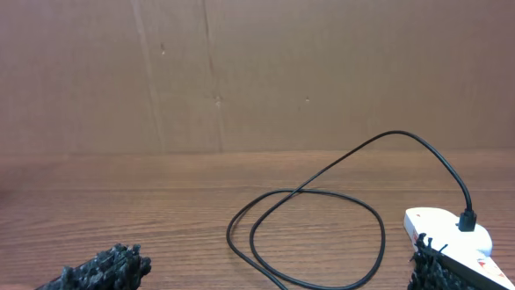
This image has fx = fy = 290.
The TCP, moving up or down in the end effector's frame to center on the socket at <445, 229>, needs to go 0.122 meters down.
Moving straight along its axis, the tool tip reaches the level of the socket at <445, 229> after 0.168 meters.
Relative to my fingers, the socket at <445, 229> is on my right.
